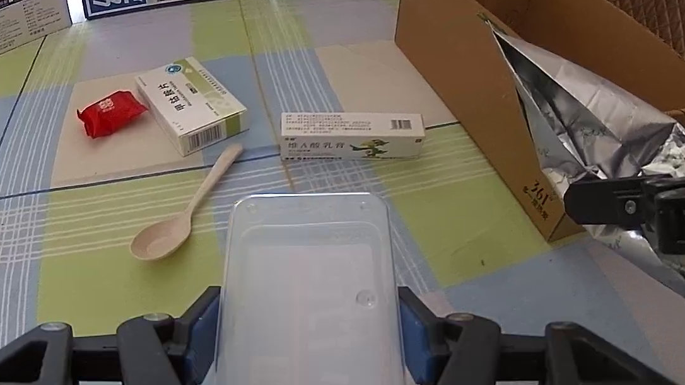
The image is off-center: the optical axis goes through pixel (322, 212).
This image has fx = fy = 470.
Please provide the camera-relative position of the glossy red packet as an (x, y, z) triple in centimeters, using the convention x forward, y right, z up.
(42.3, -19.1, 6.6)
